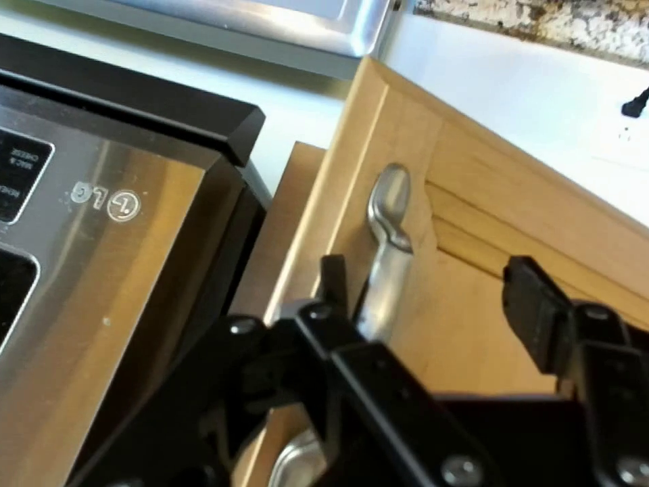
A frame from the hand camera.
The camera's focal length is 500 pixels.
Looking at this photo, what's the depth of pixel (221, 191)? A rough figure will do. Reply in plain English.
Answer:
The scene depth at pixel (221, 191) is 29 centimeters.
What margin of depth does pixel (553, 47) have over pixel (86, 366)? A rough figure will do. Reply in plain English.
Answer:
The depth gap between pixel (86, 366) and the farther pixel (553, 47) is 46 centimeters.
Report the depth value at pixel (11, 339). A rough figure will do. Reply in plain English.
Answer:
From the look of it, pixel (11, 339) is 25 centimeters from the camera.
